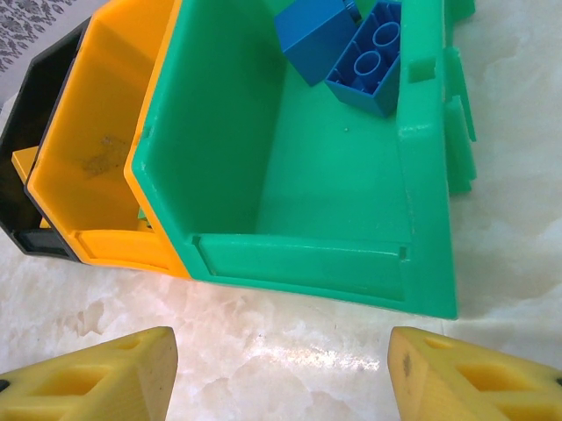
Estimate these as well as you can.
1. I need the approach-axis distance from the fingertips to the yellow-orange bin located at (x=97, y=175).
165 mm.
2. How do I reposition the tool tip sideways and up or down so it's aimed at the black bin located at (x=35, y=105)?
Left by 230 mm, up by 25 mm.
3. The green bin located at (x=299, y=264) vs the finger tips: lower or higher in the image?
Higher.
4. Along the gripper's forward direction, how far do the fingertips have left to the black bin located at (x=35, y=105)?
265 mm.
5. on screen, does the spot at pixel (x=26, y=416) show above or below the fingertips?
Below.
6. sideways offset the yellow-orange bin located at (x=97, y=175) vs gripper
Left by 131 mm.
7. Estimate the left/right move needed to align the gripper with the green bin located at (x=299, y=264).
Right by 6 mm.
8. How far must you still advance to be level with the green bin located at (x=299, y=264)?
43 mm.
